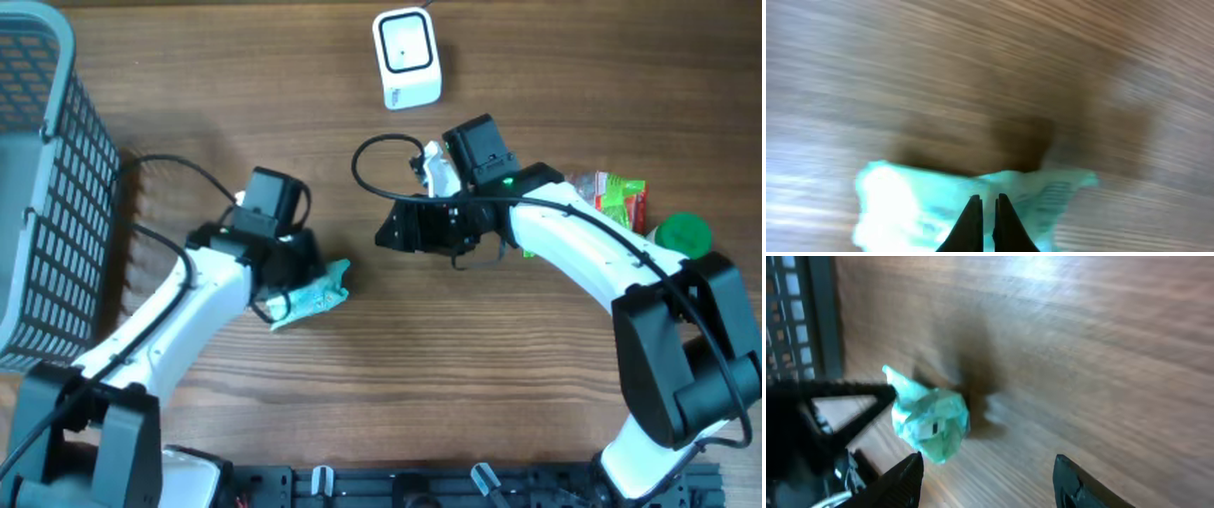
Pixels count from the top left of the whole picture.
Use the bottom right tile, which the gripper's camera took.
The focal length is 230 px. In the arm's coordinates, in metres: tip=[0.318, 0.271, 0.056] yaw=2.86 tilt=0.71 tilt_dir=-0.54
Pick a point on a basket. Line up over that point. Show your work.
Basket: at (808, 304)
Where the gripper would land: (1056, 414)
Error right in the image ≈ -0.389 m
Error up in the image ≈ 0.082 m
Image right, in the arm's axes = (cos(yaw), sin(yaw)) = (cos(2.86), sin(2.86)) = (-0.961, 0.278)
Image up, in the arm's axes = (-sin(yaw), cos(yaw)) = (-0.278, -0.961)
Move = error right × image right + error up × image up = -0.389 × (-0.961, 0.278) + 0.082 × (-0.278, -0.961) = (0.351, -0.187) m
Target = tip + move = (0.318, 0.271) + (0.351, -0.187) = (0.669, 0.084) m
Length of the move = √(0.351² + (-0.187)²) = 0.398 m
Lined up already (within 0.02 m)? 0.398 ≥ 0.02, so no
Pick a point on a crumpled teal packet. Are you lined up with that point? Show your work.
Crumpled teal packet: at (932, 424)
Where the gripper would land: (1056, 414)
Error right in the image ≈ -0.097 m
Error up in the image ≈ -0.027 m
Image right, in the arm's axes = (cos(yaw), sin(yaw)) = (cos(2.86), sin(2.86)) = (-0.961, 0.278)
Image up, in the arm's axes = (-sin(yaw), cos(yaw)) = (-0.278, -0.961)
Move = error right × image right + error up × image up = -0.097 × (-0.961, 0.278) + (-0.027) × (-0.278, -0.961) = (0.101, -0.001) m
Target = tip + move = (0.318, 0.271) + (0.101, -0.001) = (0.419, 0.270) m
Length of the move = √(0.101² + (-0.001)²) = 0.101 m
Lined up (within 0.02 m)? 0.101 ≥ 0.02, so no
